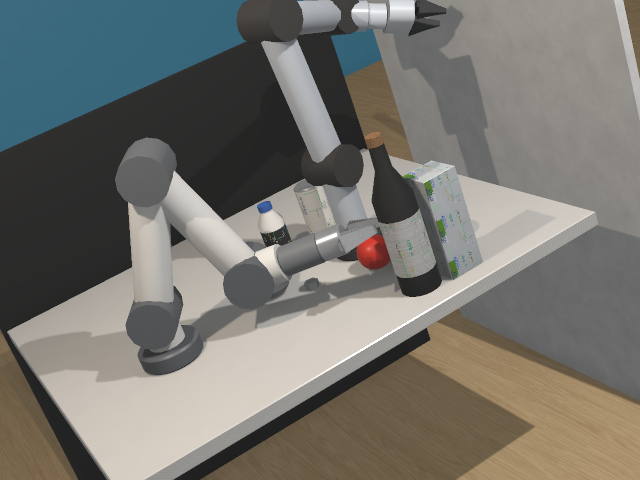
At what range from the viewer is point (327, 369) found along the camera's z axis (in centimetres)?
171.2

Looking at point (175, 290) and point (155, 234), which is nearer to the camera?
point (155, 234)

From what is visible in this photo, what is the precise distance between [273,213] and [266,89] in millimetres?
480

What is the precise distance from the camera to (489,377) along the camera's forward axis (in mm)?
2626

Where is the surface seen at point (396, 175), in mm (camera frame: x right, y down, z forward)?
(132, -111, 1770)

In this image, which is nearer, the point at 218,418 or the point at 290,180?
the point at 218,418

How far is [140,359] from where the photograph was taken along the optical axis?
189.9cm

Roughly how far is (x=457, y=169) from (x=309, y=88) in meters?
0.75

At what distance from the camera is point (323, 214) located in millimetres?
2182

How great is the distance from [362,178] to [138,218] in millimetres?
798

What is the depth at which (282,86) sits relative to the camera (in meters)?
1.93

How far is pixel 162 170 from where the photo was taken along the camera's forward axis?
173.3 cm

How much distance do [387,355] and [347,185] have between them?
942 millimetres

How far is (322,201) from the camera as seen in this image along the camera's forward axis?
7.135ft

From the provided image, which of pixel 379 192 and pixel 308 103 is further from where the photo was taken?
pixel 308 103

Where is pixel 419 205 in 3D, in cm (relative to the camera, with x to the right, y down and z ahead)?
(17.6, -6.1, 182.4)

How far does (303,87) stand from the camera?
75.68 inches
